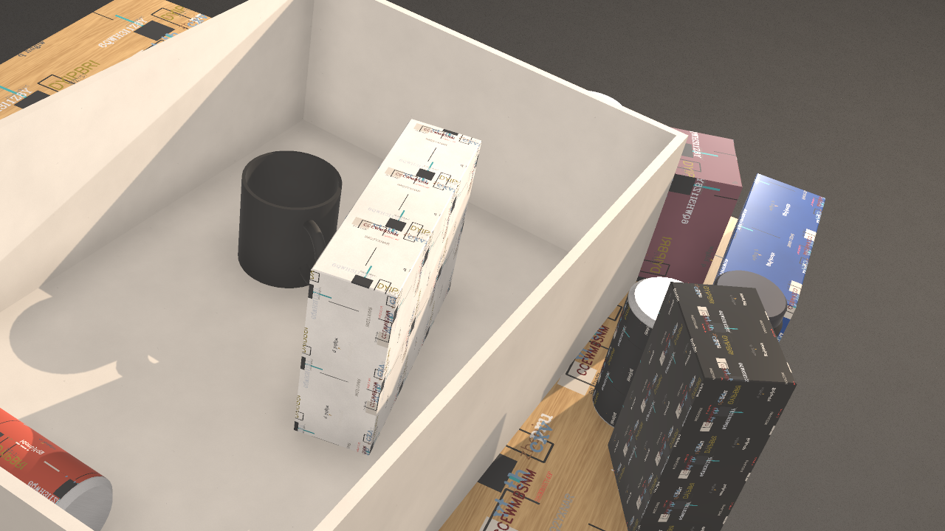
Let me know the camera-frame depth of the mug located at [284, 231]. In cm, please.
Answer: 91.8
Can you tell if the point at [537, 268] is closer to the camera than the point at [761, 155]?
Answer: yes
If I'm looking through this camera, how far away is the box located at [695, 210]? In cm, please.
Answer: 99.8
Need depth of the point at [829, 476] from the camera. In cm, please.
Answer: 199.4
